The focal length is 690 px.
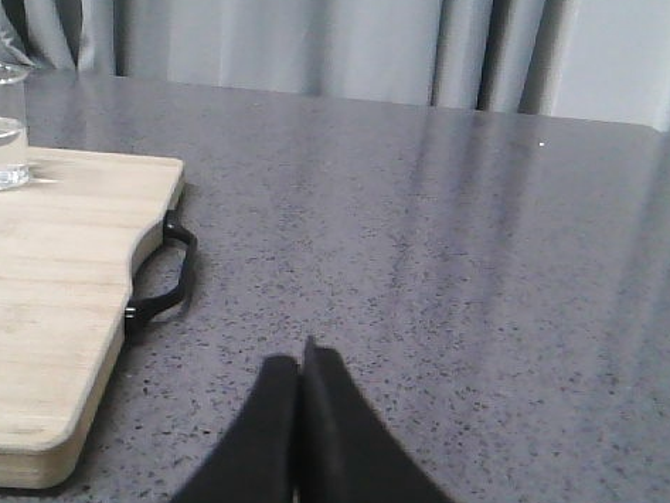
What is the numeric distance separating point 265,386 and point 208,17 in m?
0.696

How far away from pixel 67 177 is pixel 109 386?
0.597 feet

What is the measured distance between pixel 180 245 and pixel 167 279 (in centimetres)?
3.7

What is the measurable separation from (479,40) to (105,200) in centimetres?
49.8

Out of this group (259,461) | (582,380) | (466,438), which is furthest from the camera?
(582,380)

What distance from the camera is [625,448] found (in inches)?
10.41

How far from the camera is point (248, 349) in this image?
0.294 metres

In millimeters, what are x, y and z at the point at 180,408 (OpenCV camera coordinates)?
(-56, 57, 253)

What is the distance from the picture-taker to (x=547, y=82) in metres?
0.764

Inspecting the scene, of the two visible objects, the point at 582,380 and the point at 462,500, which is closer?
the point at 462,500

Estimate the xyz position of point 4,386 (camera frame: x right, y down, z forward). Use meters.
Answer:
(-0.108, 0.044, 0.226)

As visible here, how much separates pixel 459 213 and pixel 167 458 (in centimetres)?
28.9

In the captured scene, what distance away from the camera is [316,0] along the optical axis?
2.363 ft

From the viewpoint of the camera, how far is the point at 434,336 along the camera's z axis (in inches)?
12.58

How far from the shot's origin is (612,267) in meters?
0.413

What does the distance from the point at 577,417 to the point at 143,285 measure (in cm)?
19.9

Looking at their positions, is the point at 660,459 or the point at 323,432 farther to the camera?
the point at 660,459

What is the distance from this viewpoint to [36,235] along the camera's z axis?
32.7cm

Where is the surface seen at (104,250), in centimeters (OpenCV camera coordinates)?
(-10.8, -0.1, 32.2)

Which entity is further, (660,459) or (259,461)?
(660,459)

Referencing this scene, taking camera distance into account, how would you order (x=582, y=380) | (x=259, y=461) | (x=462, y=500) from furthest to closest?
(x=582, y=380) > (x=462, y=500) > (x=259, y=461)

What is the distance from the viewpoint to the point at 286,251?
38.5 cm

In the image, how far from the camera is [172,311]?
31.4 centimetres
